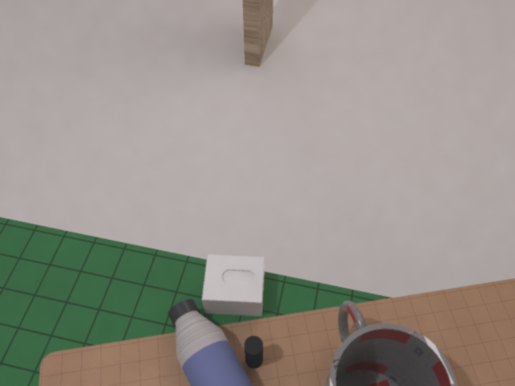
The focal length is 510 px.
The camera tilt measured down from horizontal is 56°.
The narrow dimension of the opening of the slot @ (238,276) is 1.6 centimetres.
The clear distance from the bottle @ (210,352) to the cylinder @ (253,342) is 0.8 centimetres.
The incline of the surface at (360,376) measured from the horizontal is 0°.
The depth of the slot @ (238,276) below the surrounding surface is 0.3 centimetres.
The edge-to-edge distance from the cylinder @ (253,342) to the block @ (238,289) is 3.8 centimetres.
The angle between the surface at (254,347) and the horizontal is 0°.
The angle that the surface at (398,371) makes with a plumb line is 3°.
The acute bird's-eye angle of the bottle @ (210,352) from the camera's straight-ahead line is 29°.
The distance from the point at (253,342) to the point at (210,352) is 4.2 centimetres.
